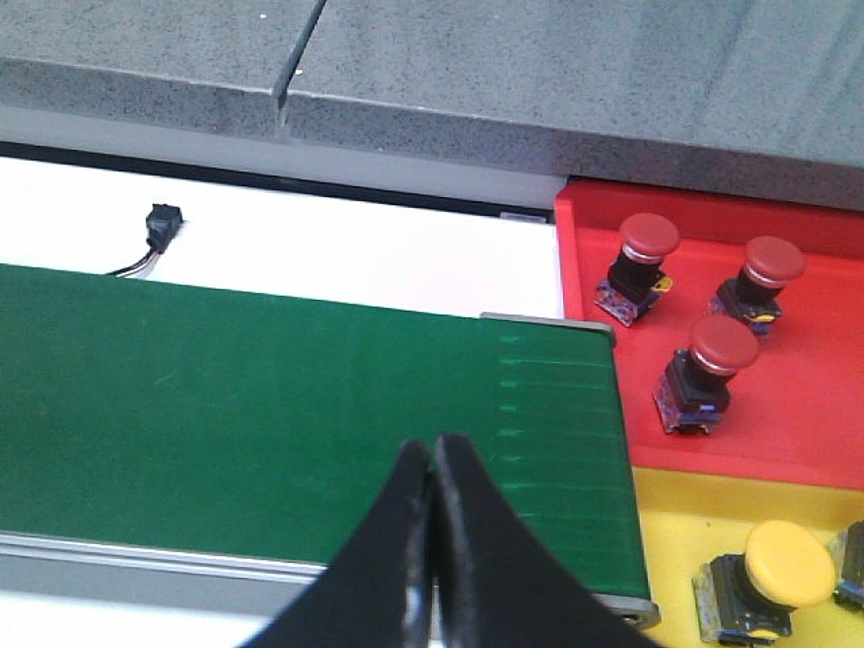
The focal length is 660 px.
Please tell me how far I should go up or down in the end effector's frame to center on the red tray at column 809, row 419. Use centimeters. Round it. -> In the end effector's frame, the vertical correction needed to align with the red tray at column 809, row 419 is 15 centimeters down.
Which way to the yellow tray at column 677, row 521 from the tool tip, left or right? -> Right, judging by the image.
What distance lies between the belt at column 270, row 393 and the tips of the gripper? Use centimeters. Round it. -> Estimated at 23 centimeters.
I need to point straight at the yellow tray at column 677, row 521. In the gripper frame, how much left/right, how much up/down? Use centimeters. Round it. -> The sideways and vertical offset from the gripper's axis to the yellow tray at column 677, row 521 is 14 centimeters to the right and 18 centimeters down.
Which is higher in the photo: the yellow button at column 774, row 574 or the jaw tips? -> The jaw tips are higher in the photo.
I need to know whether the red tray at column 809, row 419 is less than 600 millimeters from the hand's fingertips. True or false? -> True
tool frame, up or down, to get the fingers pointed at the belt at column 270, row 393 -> In gripper coordinates, the vertical direction toward the belt at column 270, row 393 is down.
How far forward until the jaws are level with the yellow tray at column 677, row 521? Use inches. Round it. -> Estimated 9 inches.
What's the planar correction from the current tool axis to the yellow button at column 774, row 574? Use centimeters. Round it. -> It's 14 centimeters to the right and 14 centimeters down in the gripper's frame.
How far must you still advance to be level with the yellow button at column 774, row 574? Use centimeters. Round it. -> 13 centimeters.
